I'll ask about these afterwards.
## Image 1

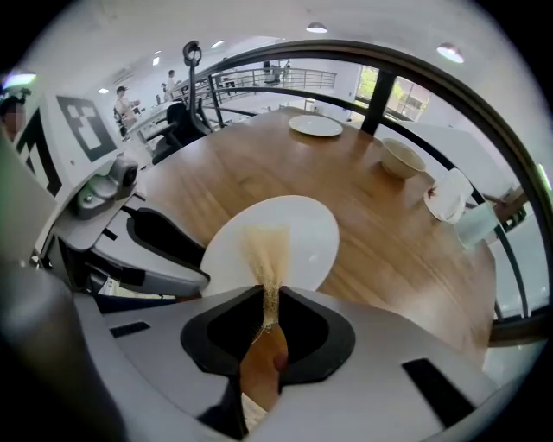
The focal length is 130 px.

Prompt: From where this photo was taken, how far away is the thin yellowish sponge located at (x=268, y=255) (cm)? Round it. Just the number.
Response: 12

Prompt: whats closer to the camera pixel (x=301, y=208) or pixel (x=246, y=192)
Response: pixel (x=301, y=208)

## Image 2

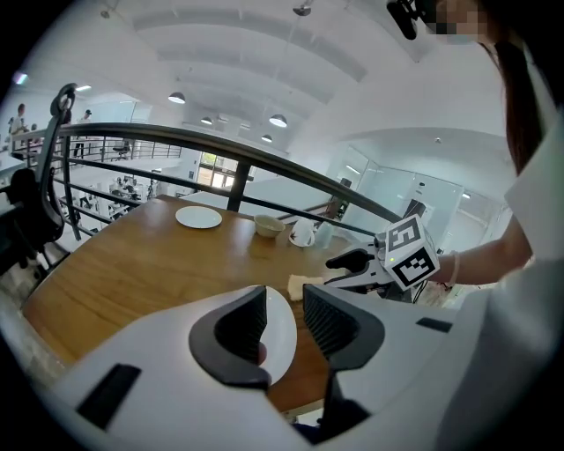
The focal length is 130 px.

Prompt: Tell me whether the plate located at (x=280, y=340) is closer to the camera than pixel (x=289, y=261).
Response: Yes

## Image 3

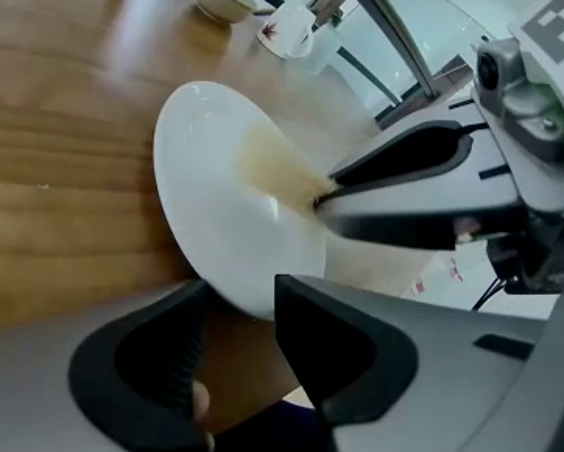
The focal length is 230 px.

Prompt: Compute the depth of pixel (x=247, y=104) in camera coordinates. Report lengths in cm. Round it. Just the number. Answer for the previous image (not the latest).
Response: 358

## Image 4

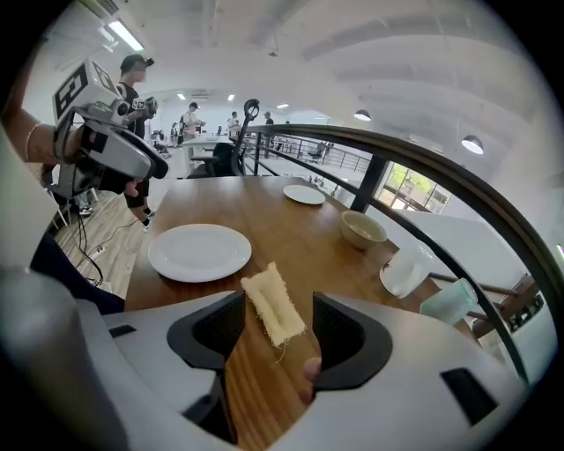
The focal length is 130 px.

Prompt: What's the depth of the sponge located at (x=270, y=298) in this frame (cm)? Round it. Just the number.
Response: 17

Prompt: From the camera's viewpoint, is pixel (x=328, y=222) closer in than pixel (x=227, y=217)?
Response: No

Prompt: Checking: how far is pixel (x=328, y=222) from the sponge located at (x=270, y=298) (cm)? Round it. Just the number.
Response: 26

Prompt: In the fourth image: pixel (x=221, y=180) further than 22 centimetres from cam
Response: Yes

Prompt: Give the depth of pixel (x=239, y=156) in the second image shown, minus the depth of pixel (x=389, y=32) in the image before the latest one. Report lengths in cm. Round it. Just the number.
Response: -14

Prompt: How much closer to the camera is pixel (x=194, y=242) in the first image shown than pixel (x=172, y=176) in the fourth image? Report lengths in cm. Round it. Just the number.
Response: 217

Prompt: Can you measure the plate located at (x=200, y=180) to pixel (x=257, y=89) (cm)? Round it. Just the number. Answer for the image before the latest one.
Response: 18

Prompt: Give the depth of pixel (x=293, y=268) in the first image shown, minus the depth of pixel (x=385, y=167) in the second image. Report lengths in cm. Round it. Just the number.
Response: -337

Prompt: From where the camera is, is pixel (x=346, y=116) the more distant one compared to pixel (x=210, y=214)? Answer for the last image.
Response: Yes

